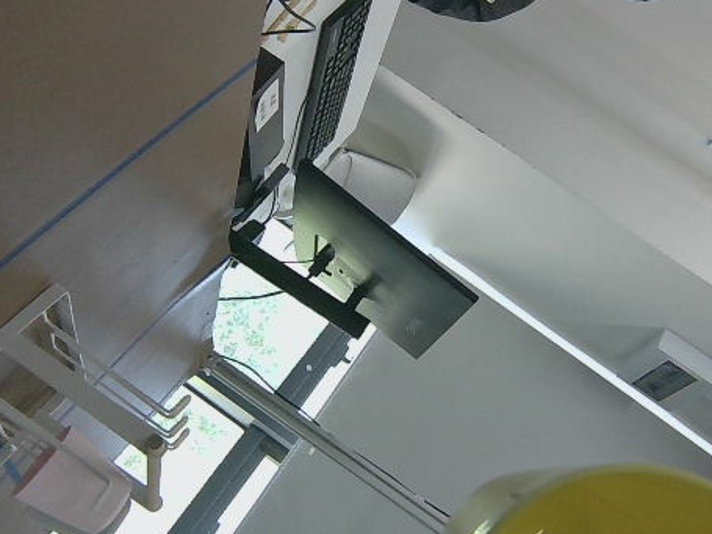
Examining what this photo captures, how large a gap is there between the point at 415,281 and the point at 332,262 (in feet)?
0.830

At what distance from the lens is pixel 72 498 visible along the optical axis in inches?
26.34

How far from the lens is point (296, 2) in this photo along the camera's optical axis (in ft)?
3.330

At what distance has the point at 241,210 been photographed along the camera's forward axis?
4.159ft

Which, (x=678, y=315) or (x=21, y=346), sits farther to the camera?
(x=678, y=315)

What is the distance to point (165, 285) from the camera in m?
0.953

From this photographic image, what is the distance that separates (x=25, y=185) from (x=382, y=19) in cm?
103.1

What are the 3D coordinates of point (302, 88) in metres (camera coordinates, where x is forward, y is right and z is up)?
(1.279, -0.093, 0.315)

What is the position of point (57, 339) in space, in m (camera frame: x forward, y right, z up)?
(0.736, -0.294, -0.071)

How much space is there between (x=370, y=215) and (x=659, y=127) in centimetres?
172.2

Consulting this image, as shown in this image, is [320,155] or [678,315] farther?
[678,315]

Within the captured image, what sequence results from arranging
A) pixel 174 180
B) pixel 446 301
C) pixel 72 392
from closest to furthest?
pixel 72 392, pixel 174 180, pixel 446 301

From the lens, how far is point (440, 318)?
1.124m

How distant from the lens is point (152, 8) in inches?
21.25

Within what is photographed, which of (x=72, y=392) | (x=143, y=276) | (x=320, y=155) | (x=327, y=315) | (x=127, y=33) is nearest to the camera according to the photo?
(x=127, y=33)

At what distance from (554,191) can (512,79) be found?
0.427m

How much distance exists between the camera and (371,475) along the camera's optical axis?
53.29 inches

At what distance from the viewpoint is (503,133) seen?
2356 millimetres

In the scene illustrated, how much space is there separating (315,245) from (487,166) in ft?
4.345

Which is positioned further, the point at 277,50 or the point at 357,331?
the point at 357,331

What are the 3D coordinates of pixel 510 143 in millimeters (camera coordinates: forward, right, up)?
(2345, 506, 404)

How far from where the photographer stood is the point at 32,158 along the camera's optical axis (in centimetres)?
53.0

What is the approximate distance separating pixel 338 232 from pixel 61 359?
46.2cm
